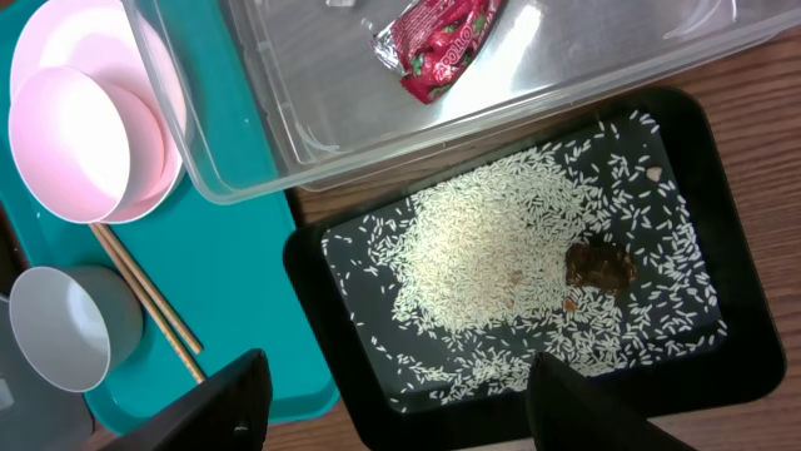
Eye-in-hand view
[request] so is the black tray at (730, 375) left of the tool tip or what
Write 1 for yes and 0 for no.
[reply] 0
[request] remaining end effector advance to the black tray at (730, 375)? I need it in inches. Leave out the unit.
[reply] 4.6
